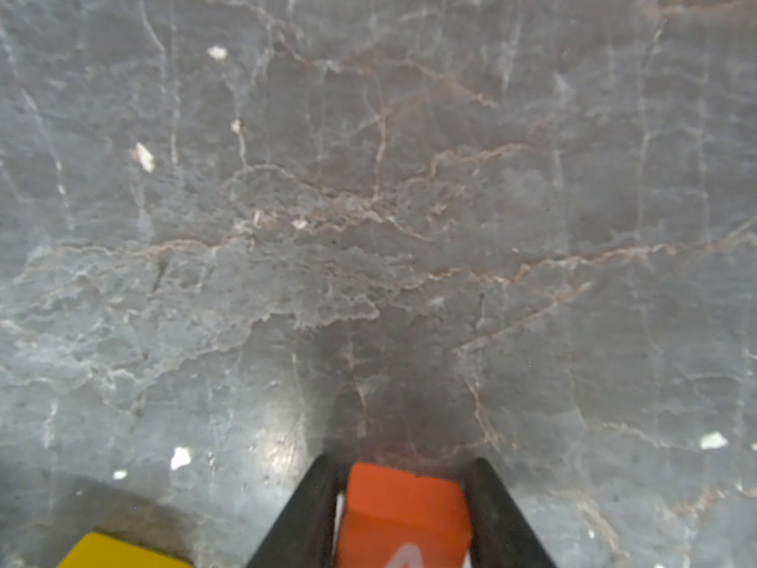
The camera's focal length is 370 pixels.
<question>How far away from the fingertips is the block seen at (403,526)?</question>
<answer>1.5 cm, roughly.</answer>
